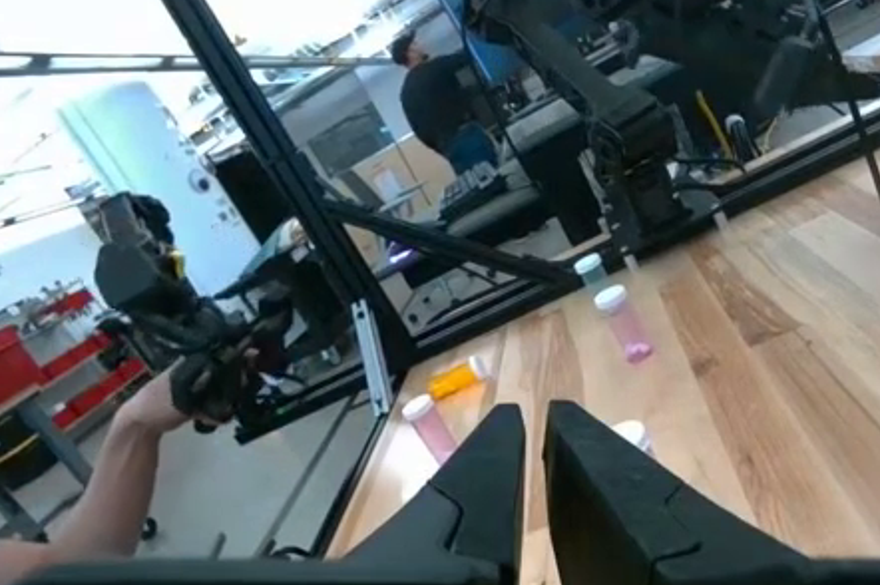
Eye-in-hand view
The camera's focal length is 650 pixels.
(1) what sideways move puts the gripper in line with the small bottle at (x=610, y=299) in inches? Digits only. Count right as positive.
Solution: 3.8
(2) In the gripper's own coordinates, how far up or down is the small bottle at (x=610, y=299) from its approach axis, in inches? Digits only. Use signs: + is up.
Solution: -4.4
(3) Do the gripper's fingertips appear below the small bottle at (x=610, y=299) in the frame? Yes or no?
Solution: Yes
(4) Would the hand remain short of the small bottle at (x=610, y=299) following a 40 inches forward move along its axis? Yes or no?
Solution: No
